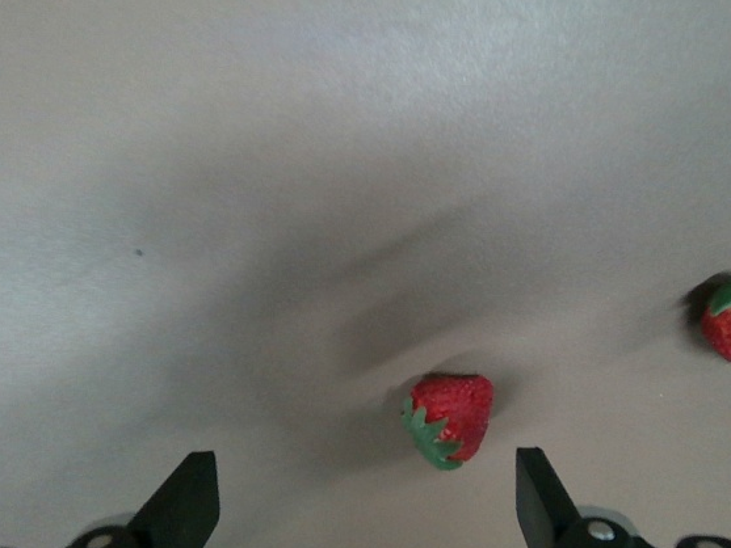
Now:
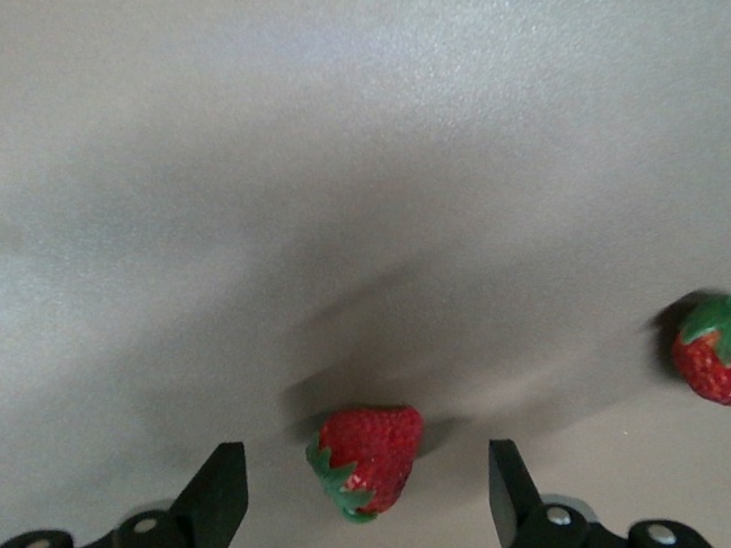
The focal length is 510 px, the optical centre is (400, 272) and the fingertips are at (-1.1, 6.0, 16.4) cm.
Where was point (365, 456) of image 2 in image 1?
[453, 414]
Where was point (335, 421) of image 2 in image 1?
[425, 386]
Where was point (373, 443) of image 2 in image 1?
[458, 404]
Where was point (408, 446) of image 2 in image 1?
[485, 406]
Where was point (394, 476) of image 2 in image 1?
[477, 430]
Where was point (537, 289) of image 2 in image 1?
[575, 270]
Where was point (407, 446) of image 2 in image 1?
[484, 406]
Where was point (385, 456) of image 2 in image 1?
[469, 414]
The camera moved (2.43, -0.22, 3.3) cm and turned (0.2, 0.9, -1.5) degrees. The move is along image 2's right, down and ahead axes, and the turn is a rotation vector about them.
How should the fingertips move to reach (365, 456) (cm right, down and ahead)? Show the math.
In image 1: (453, 414)
Lens distortion: small
Without the rotation = (453, 414) rotated by (-0.2, -0.9, 1.5) degrees = (441, 417)
Disparity in x = 441 − 365 = 76 px
Pixels from centre = 441 − 400 = 41 px
Depth = (focal length × move right − pixels from centre × move ahead) ÷ disparity = (510 × 2.43 − 41 × 3.3) ÷ 76 = (1239.3 − 135.3) ÷ 76 = 1104 ÷ 76 = 14.5 cm
Right of the camera = (x − centre x) × depth ÷ focal length = (365 − 400) × 14.5 ÷ 510 = -1.0 cm
Down from the camera = (y − centre y) × depth ÷ focal length = (456 − 272) × 14.5 ÷ 510 = 5.2 cm
From the fingertips = (right, down, depth) − fingertips = (-1.0, 5.2, 14.5) − (-1.1, 6.0, 16.4) = (0.1, -0.8, -1.9) cm
Is that point where the fingertips would close? yes
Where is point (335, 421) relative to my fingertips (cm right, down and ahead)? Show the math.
In image 1: (425, 386)
Lens distortion: small
Without the rotation = (425, 386) rotated by (-0.2, -0.9, 1.5) degrees = (414, 388)
Disparity in x = 414 − 335 = 79 px
Pixels from centre = 414 − 400 = 14 px
Depth = (focal length × move right − pixels from centre × move ahead) ÷ disparity = (510 × 2.43 − 14 × 3.3) ÷ 79 = (1239.3 − 46.2) ÷ 79 = 1193.1 ÷ 79 = 15.1 cm
Right of the camera = (x − centre x) × depth ÷ focal length = (335 − 400) × 15.1 ÷ 510 = -1.9 cm
Down from the camera = (y − centre y) × depth ÷ focal length = (421 − 272) × 15.1 ÷ 510 = 4.4 cm
From the fingertips = (right, down, depth) − fingertips = (-1.9, 4.4, 15.1) − (-1.1, 6.0, 16.4) = (-0.8, -1.6, -1.3) cm
Is that point where the fingertips would close? maybe
